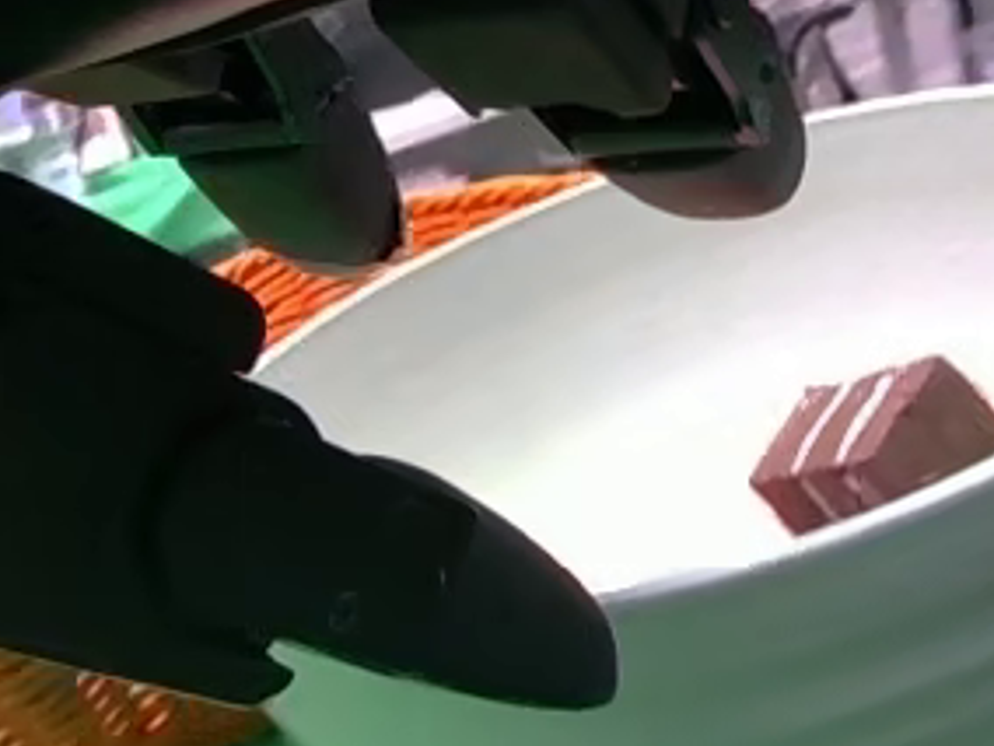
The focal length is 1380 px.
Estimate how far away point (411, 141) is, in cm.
122.4
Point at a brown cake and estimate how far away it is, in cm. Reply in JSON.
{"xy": [880, 436], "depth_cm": 22.7}
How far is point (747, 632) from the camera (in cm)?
16.3
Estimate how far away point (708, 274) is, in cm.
33.7
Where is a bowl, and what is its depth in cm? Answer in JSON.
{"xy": [946, 635], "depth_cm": 16.8}
